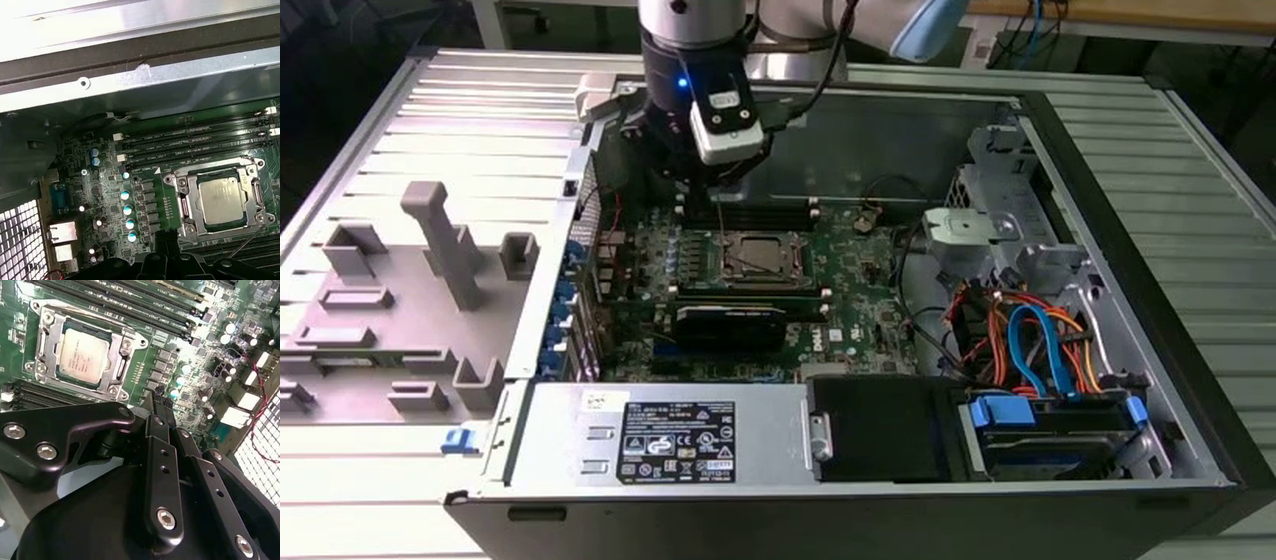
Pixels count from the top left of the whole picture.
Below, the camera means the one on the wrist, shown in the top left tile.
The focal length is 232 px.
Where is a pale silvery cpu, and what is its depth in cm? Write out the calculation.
Position in the image: (222, 200)
Edge pixels: (197, 204), (246, 197)
Apparent size = sqrt((246 - 197)^2 + (204 - 197)^2) = 49 px
Real size ≈ 4.9 cm
Distance from the camera = focal length * real size / apparent size = 232 * 4.9 / 49 = 23.2 cm
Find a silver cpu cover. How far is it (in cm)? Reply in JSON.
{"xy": [190, 204], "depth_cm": 22.5}
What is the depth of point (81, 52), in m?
0.09
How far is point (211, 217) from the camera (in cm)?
22.3
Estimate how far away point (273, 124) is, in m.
0.22
